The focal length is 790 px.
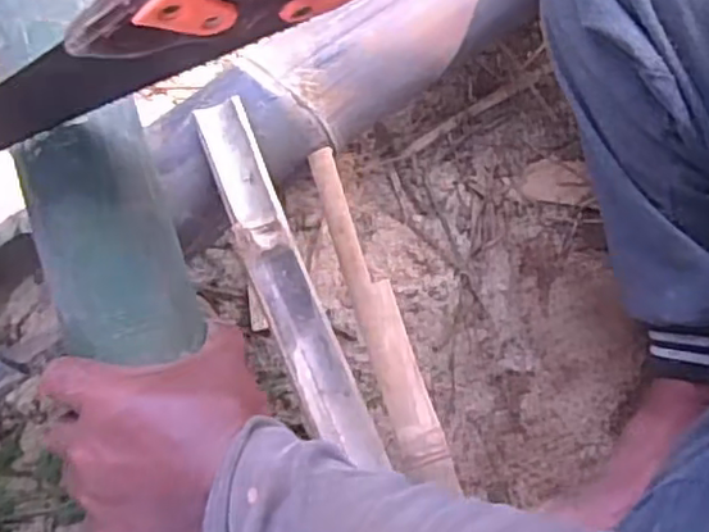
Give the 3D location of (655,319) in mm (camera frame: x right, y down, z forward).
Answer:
(222, 39, 574)

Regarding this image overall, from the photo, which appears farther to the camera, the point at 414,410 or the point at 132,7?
the point at 414,410

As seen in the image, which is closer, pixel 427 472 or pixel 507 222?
pixel 427 472

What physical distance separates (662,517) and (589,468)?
0.544 feet

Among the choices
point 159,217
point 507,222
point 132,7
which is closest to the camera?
point 132,7

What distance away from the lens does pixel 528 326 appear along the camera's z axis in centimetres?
64.2

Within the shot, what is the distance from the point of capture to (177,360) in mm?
459

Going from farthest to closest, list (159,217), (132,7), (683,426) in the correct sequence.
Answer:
(683,426) → (159,217) → (132,7)

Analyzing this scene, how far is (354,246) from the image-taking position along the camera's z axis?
55.2 cm

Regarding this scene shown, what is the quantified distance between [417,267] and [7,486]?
36.2cm

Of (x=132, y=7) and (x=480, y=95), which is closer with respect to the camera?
(x=132, y=7)

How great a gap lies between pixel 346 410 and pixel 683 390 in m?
0.250

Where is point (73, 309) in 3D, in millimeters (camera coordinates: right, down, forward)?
(-148, 21, 451)

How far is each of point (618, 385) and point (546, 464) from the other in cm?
8.4

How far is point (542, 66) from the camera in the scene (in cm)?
66.0

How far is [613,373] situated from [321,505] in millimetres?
356

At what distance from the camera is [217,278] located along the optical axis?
2.225ft

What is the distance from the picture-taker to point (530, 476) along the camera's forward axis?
63.0cm

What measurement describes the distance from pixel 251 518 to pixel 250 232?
0.204 meters

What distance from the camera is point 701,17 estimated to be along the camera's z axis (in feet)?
1.541

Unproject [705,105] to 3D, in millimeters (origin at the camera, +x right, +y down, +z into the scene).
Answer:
(231, -104, 489)

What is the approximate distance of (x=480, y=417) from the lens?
641mm

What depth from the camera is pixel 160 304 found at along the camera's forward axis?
18.51 inches
